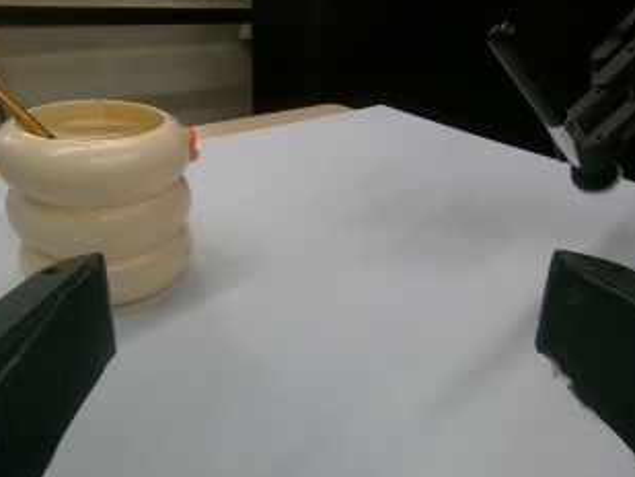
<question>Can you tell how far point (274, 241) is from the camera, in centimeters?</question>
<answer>33.6</answer>
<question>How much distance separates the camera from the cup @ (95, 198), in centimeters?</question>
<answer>20.9</answer>
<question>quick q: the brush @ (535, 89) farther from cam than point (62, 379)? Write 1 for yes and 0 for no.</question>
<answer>1</answer>
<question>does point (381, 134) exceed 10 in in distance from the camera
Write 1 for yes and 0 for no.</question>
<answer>1</answer>
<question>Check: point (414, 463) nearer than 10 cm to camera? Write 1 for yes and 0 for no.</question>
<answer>0</answer>
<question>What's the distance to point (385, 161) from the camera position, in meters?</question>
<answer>0.510</answer>
